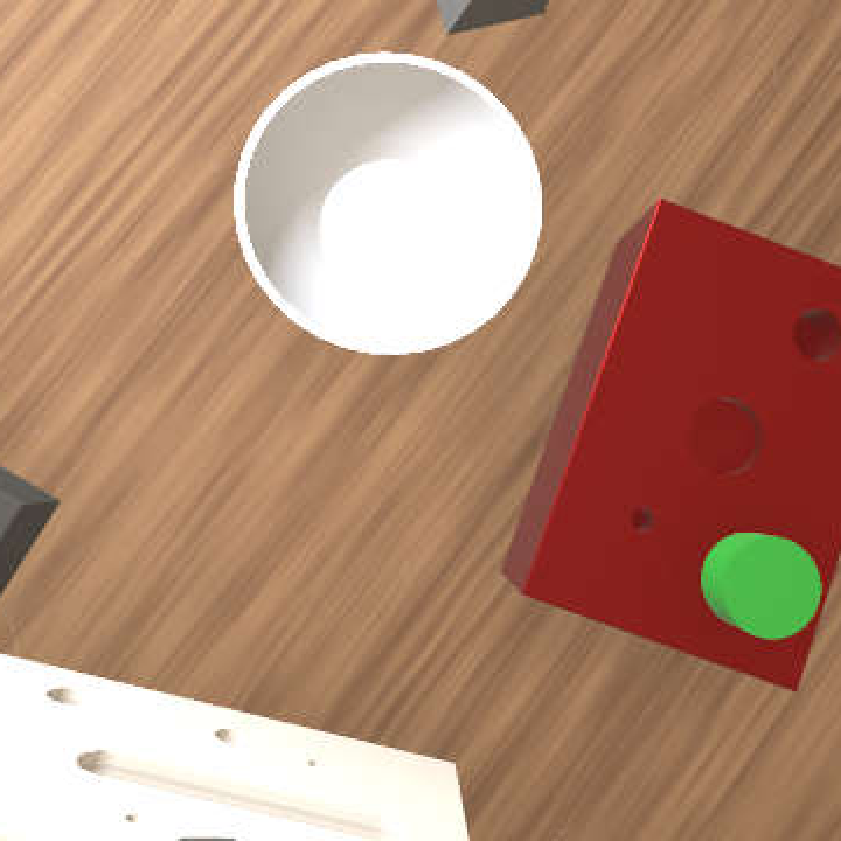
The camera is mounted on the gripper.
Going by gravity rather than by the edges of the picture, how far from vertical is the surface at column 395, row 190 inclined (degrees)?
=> 90
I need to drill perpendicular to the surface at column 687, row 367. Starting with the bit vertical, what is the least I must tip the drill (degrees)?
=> 0
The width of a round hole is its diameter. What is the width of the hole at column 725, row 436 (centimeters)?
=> 2
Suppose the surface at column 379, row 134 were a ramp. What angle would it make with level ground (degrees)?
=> 44
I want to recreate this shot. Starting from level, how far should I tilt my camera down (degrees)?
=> 86
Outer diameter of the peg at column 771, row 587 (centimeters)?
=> 3
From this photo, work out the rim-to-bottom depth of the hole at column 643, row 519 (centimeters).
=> 1
